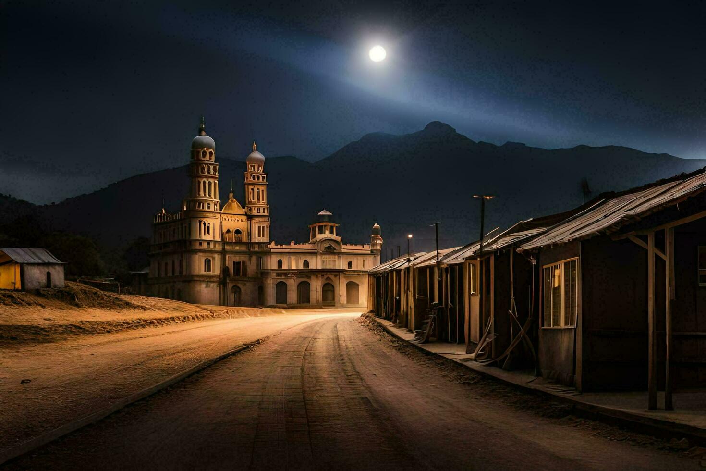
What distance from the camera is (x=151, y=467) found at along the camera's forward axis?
673 cm

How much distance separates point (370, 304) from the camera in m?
55.9

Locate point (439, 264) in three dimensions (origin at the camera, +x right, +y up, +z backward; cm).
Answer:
(314, -104, -2377)

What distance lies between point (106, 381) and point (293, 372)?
4.10 meters

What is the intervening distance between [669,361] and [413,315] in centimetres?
2009

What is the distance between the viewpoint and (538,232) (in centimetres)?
1582

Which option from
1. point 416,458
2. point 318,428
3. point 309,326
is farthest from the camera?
point 309,326

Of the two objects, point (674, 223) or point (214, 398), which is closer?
point (674, 223)

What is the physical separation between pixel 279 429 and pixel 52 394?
551cm

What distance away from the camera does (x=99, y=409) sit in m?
10.1

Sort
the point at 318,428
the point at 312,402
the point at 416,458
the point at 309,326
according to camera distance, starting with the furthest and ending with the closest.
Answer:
the point at 309,326, the point at 312,402, the point at 318,428, the point at 416,458

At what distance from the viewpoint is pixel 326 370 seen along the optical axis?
15773mm

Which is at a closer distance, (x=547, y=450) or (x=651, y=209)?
(x=547, y=450)

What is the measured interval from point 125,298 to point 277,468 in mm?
41824

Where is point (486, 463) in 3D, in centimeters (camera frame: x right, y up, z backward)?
(143, -245, -702)

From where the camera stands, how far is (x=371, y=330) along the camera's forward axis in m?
34.1

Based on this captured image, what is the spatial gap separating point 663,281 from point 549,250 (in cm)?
271

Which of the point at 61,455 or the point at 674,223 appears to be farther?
the point at 674,223

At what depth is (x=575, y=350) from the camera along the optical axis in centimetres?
1171

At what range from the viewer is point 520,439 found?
27.3 feet

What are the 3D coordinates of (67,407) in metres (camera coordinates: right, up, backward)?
(-4.58, -2.75, -10.47)

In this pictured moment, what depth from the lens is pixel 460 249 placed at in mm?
25625

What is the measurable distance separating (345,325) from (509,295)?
2369cm
